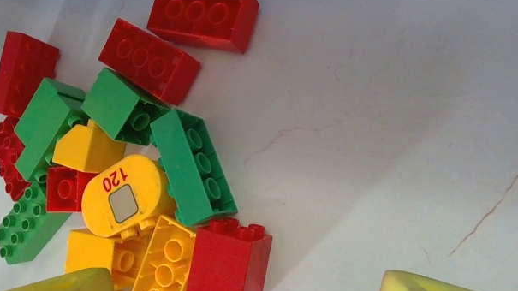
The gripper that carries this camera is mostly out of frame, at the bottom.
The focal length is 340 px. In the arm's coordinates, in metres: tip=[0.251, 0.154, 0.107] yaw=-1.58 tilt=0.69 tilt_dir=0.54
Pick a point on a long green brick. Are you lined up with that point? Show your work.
Long green brick: at (199, 188)
Where the gripper would land, going straight down: (315, 245)
Error right in the image ≈ -0.054 m
Error up in the image ≈ 0.030 m
Image right, in the arm's axes = (cos(yaw), sin(yaw)) = (cos(-1.58), sin(-1.58)) = (-0.009, -1.000)
Image up, in the arm's axes = (-sin(yaw), cos(yaw)) = (1.000, -0.009)
Move = error right * image right + error up * image up = -0.054 * (-0.009, -1.000) + 0.030 * (1.000, -0.009) = (0.030, 0.054) m
New position = tip + move = (0.251, 0.154) + (0.030, 0.054) = (0.281, 0.208) m
Distance to move = sqrt(0.030^2 + 0.054^2) = 0.062 m
Lined up (within 0.02 m)? 0.062 >= 0.02, so no
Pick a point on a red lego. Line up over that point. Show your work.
Red lego: at (211, 15)
Where the gripper would land, going straight down: (315, 245)
Error right in the image ≈ -0.054 m
Error up in the image ≈ 0.131 m
Image right, in the arm's axes = (cos(yaw), sin(yaw)) = (cos(-1.58), sin(-1.58)) = (-0.009, -1.000)
Image up, in the arm's axes = (-sin(yaw), cos(yaw)) = (1.000, -0.009)
Move = error right * image right + error up * image up = -0.054 * (-0.009, -1.000) + 0.131 * (1.000, -0.009) = (0.131, 0.053) m
New position = tip + move = (0.251, 0.154) + (0.131, 0.053) = (0.382, 0.207) m
Distance to move = sqrt(0.131^2 + 0.053^2) = 0.141 m
Lined up to begin with (within 0.02 m)? 0.141 >= 0.02, so no
